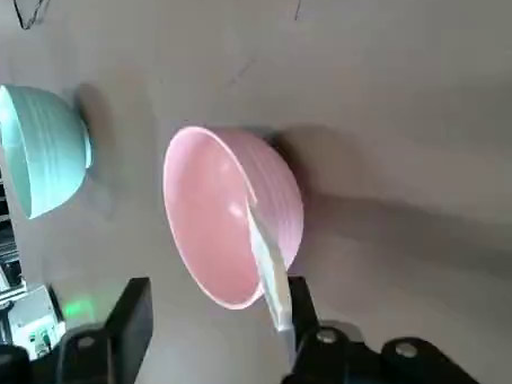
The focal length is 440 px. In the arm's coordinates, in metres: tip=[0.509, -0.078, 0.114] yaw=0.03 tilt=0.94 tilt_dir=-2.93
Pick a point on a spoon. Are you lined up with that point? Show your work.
Spoon: at (265, 256)
Spot straight below the gripper: (270, 271)
Error right in the image ≈ -0.007 m
Error up in the image ≈ 0.002 m
Image right, in the arm's axes = (cos(yaw), sin(yaw)) = (cos(0.03), sin(0.03)) = (1.000, 0.030)
Image up, in the arm's axes = (-sin(yaw), cos(yaw)) = (-0.030, 1.000)
Move = error right * image right + error up * image up = -0.007 * (1.000, 0.030) + 0.002 * (-0.030, 1.000) = (-0.007, 0.002) m
Target = tip + move = (0.509, -0.078) + (-0.007, 0.002) = (0.502, -0.076) m
Distance to move = sqrt((-0.007)^2 + 0.002^2) = 0.007 m
Lined up (within 0.02 m)? 0.007 < 0.02, so yes
